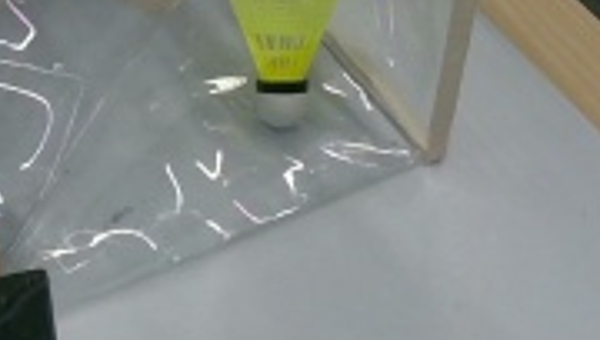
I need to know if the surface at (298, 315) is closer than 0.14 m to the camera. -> no
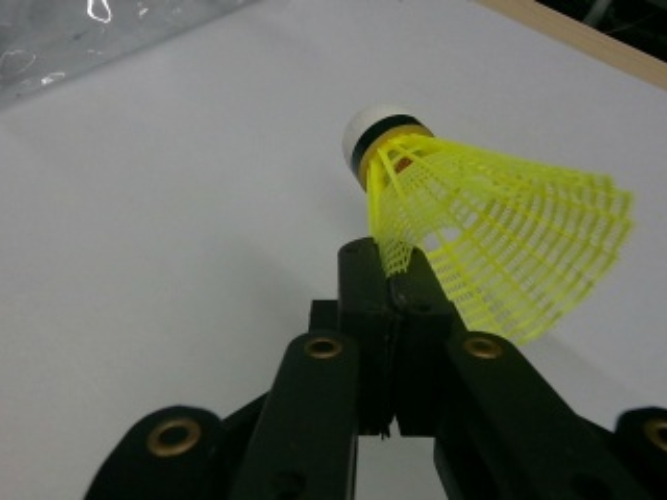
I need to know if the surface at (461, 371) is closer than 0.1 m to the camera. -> yes
